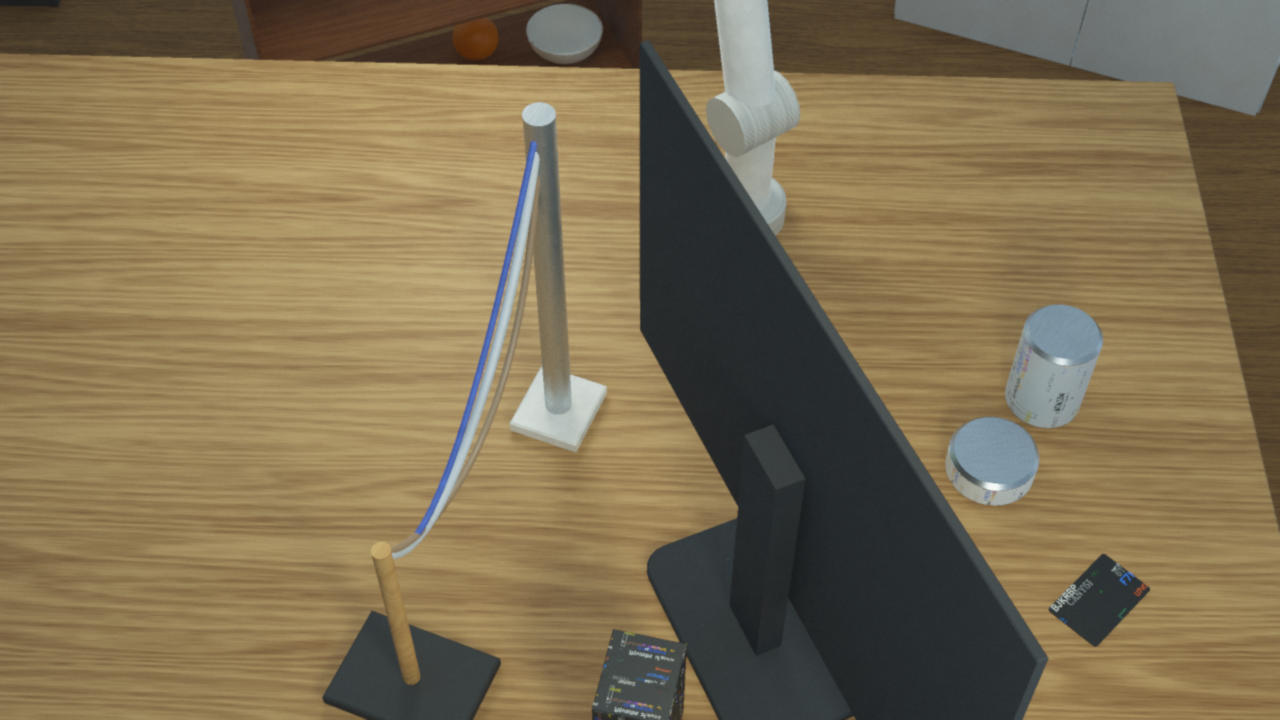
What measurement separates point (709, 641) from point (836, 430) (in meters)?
0.378

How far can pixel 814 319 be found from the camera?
44.08 inches

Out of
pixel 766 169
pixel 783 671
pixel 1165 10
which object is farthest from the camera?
pixel 1165 10

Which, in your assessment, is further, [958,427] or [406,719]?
[958,427]

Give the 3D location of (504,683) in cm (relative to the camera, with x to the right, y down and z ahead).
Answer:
(-12.0, 28.6, 144.6)

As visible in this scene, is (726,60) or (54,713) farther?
(726,60)

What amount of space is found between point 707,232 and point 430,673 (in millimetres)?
470

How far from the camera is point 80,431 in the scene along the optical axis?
1612 mm

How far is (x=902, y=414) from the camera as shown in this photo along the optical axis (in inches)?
63.93

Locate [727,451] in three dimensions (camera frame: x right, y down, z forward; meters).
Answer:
(0.076, 0.080, 1.424)

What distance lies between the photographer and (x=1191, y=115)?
3.135m

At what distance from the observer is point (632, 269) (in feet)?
5.705

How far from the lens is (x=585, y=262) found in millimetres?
1745

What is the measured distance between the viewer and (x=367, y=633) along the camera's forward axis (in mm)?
1460

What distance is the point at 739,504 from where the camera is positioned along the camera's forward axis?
52.90 inches

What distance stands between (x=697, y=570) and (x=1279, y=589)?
1.754 feet

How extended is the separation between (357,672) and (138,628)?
212 mm

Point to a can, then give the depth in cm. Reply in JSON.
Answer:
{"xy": [992, 461], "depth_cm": 154.7}
